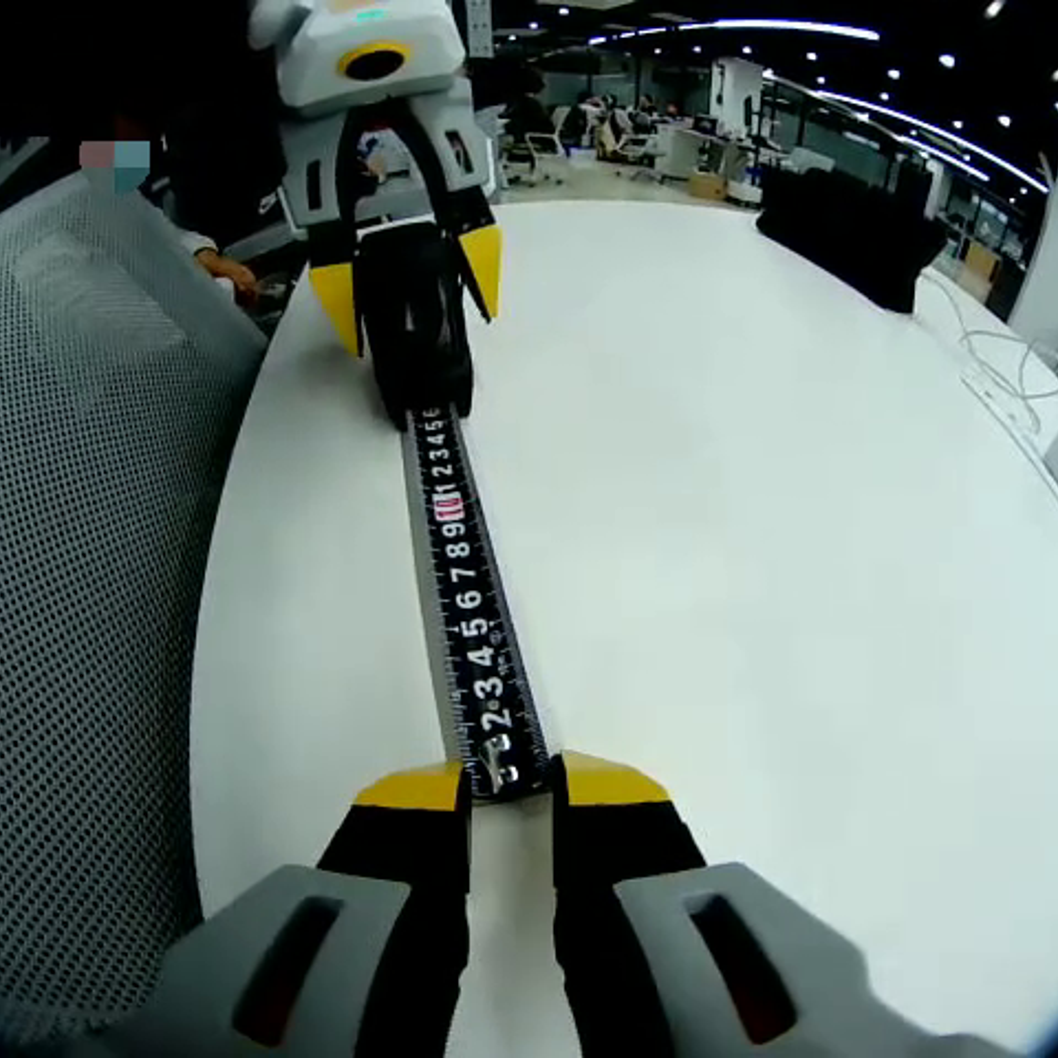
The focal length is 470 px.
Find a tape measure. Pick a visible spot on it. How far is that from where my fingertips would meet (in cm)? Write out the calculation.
Where the fingertips would meet: pixel (511, 755), depth ≈ 12.5 cm
Tape measure: pixel (483, 688), depth ≈ 13.3 cm
Ahead = object depth - fingertip depth = 13.3 - 12.5 = 0.8 cm
Right of the fingertips ≈ -0.8 cm
Down from the fingertips ≈ -1.9 cm
Total distance = sqrt(ahead^2 + right^2 + down^2) = sqrt(0.8^2 + (-0.8)^2 + (-1.9)^2) = 2.2 cm
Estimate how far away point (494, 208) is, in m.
0.47
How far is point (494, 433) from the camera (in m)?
0.21
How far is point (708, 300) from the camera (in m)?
0.30
